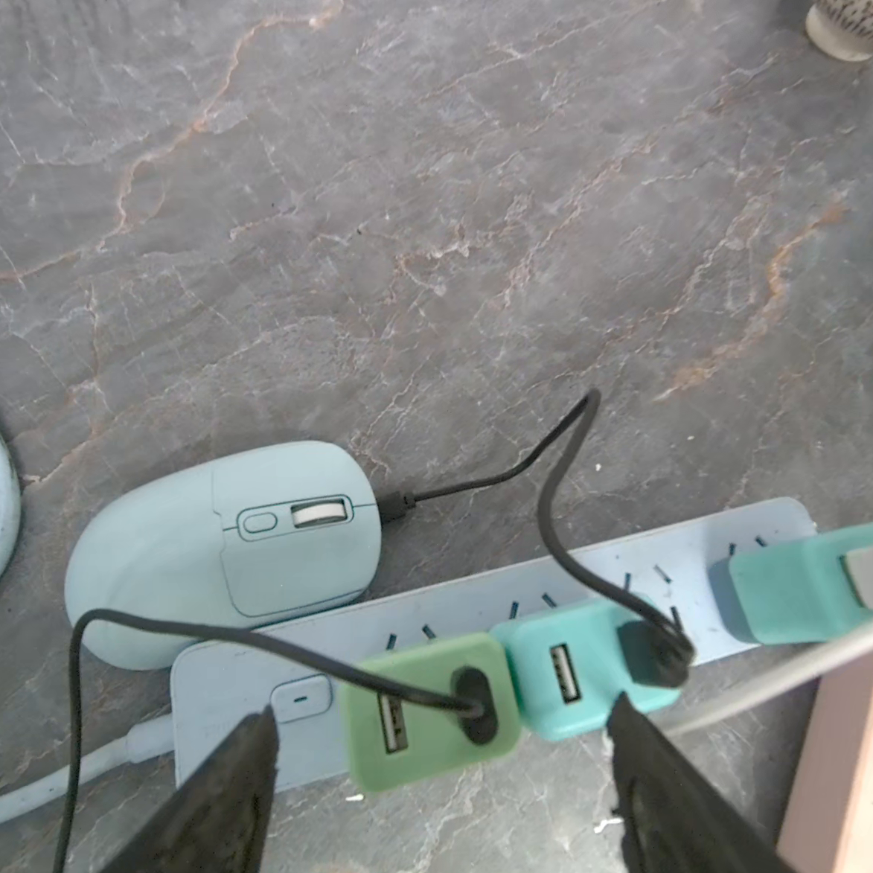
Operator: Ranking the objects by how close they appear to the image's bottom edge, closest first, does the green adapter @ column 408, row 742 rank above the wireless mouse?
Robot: yes
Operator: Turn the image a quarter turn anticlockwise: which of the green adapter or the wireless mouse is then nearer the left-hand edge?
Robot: the wireless mouse
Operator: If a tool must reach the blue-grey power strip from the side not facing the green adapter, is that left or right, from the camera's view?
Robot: left
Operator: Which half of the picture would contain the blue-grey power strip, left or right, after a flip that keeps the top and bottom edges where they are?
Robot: right
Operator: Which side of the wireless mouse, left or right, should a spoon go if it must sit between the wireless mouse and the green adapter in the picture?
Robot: right
